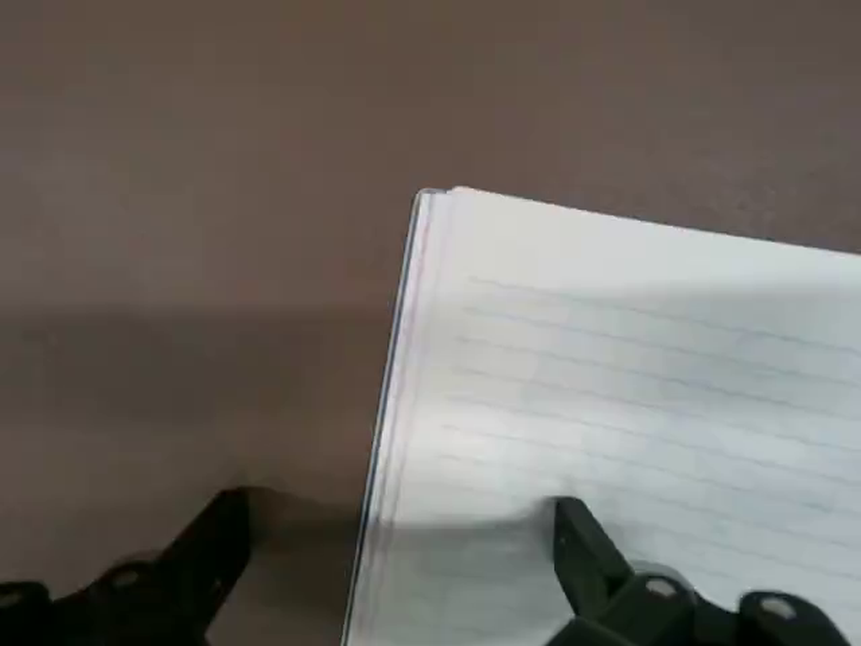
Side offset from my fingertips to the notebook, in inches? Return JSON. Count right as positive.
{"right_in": 2.6}
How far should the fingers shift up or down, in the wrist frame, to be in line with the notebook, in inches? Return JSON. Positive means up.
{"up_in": 1.6}
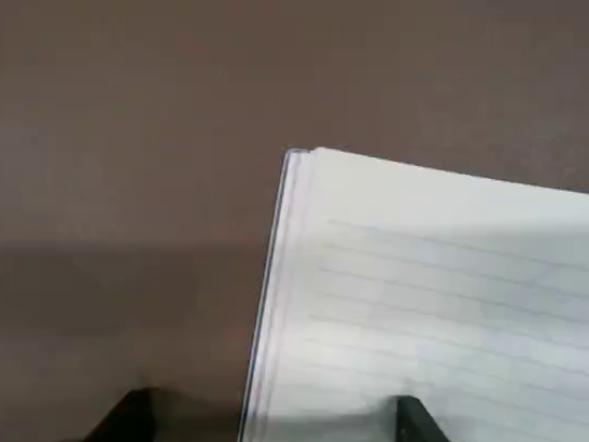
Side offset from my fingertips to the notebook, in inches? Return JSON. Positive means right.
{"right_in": 2.7}
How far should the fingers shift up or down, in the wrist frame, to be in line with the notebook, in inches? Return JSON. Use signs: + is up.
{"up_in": 1.6}
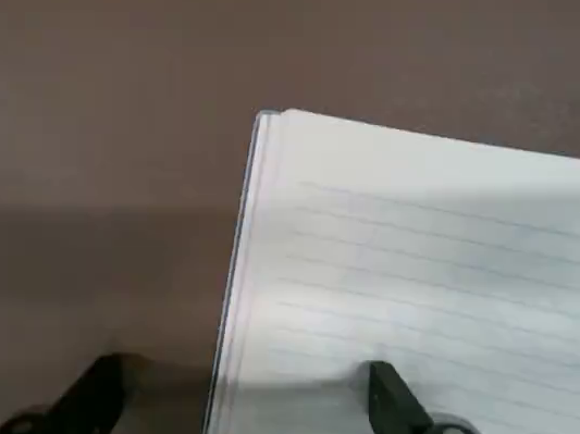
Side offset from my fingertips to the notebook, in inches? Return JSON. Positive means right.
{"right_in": 2.6}
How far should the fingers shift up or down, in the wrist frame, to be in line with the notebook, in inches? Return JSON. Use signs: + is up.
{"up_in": 1.7}
